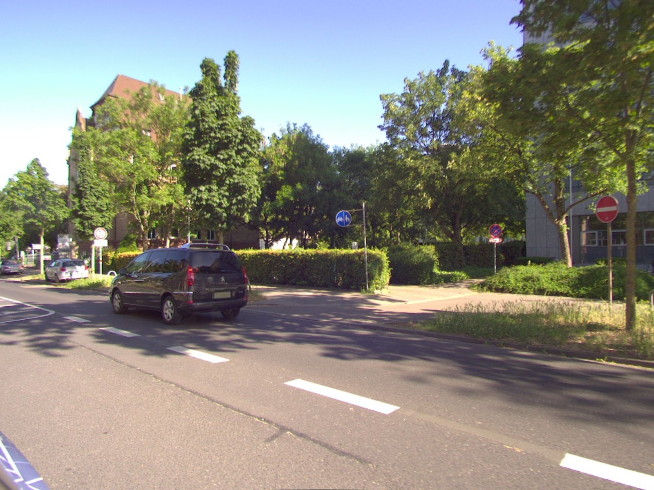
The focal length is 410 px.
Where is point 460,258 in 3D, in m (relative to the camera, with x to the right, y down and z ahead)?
(8.86, 0.86, 27.26)

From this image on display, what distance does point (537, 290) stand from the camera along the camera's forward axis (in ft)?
55.1

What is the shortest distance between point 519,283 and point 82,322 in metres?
16.0

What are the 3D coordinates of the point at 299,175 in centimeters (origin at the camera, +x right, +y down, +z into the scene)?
(-250, -600, 3625)

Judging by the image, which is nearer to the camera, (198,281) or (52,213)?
(198,281)

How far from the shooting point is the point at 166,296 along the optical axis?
9.04 m

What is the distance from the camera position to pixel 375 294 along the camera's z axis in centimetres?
1525

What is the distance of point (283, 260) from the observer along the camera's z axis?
18226 mm

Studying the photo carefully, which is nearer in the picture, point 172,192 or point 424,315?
point 424,315

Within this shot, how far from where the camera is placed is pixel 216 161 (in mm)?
13438

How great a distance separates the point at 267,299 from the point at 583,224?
2697 cm

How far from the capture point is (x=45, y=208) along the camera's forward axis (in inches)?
1144

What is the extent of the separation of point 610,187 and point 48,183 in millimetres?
32549

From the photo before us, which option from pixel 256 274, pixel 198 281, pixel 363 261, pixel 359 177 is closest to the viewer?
pixel 198 281

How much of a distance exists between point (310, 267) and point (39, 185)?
22.4m

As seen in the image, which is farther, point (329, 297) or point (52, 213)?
point (52, 213)

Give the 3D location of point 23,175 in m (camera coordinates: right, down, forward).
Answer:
(-20.85, -4.66, 27.89)

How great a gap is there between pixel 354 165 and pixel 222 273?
42.1m

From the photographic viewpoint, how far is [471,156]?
24259mm

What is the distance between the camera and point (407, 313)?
11100mm

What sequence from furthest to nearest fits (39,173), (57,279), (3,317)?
(39,173)
(57,279)
(3,317)

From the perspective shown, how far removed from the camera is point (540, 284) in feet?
55.4

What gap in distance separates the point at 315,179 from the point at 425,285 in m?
17.9
